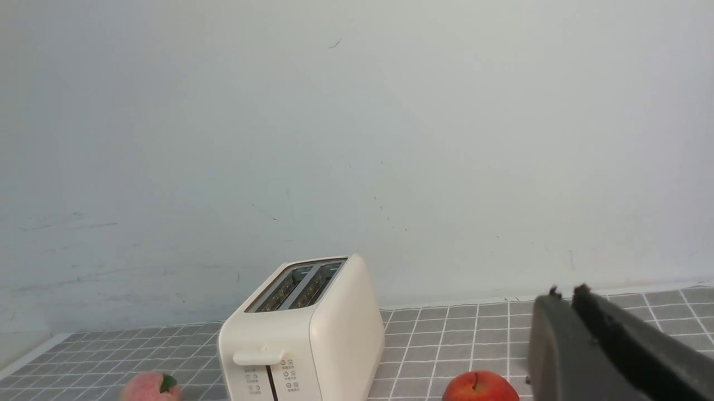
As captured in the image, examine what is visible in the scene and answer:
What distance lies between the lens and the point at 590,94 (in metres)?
0.712

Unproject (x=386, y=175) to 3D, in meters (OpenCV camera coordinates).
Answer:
(0.031, -0.055, 0.815)

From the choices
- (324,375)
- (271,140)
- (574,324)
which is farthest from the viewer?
(271,140)

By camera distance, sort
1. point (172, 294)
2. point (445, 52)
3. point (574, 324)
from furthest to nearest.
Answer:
1. point (172, 294)
2. point (445, 52)
3. point (574, 324)

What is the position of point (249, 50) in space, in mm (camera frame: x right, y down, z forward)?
(-186, -251, 802)

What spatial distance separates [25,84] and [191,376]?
0.609 meters

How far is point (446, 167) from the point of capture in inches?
31.03

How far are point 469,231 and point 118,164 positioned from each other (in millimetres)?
640

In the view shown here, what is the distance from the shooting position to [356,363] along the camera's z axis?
0.601 m

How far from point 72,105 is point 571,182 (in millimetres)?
857

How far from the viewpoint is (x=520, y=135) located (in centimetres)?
74.9

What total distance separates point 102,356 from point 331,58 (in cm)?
69.9

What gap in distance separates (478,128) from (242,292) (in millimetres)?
526

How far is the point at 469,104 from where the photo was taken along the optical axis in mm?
752

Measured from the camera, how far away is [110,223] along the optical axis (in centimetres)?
97.7

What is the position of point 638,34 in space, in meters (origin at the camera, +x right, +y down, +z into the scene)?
(0.361, -0.234, 0.677)

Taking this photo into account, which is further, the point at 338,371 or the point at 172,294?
the point at 172,294

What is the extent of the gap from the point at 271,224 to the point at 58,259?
48.8 cm

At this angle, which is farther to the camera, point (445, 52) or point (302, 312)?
point (445, 52)

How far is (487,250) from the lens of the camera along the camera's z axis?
814 mm

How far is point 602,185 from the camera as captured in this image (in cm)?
74.5

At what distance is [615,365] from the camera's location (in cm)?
8.8
